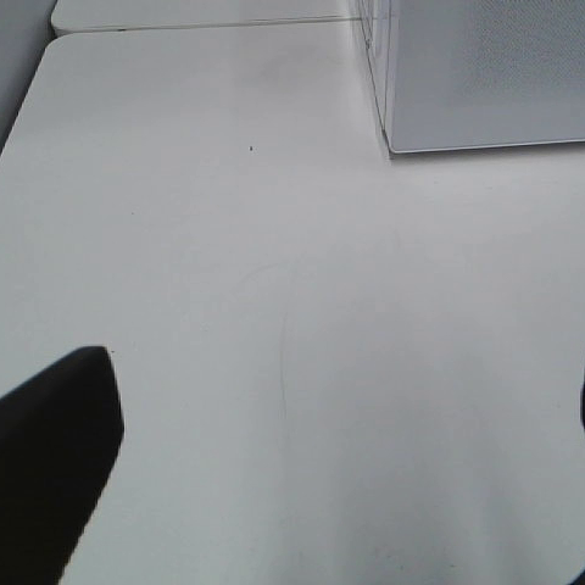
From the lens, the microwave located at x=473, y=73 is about 18.5 in away.
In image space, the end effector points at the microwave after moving up.
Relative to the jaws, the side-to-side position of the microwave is 3.9 in to the right.
